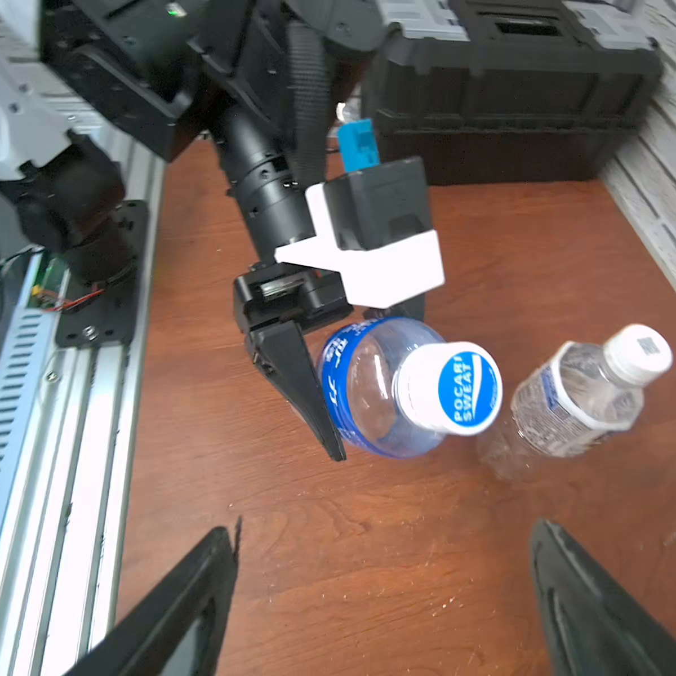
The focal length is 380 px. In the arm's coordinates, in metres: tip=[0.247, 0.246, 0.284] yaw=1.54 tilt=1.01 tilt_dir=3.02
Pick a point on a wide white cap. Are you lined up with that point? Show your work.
Wide white cap: at (637, 350)
Spot straight below the gripper: (341, 567)
Error right in the image ≈ 0.154 m
Error up in the image ≈ 0.101 m
Image right, in the arm's axes = (cos(yaw), sin(yaw)) = (cos(1.54), sin(1.54)) = (0.031, 1.000)
Image up, in the arm's axes = (-sin(yaw), cos(yaw)) = (-1.000, 0.031)
Move = error right * image right + error up * image up = 0.154 * (0.031, 1.000) + 0.101 * (-1.000, 0.031) = (-0.096, 0.157) m
Goal = tip + move = (0.247, 0.246) + (-0.096, 0.157) = (0.151, 0.403) m
Distance to move = sqrt((-0.096)^2 + 0.157^2) = 0.184 m
Lined up (within 0.02 m)? 0.184 >= 0.02, so no
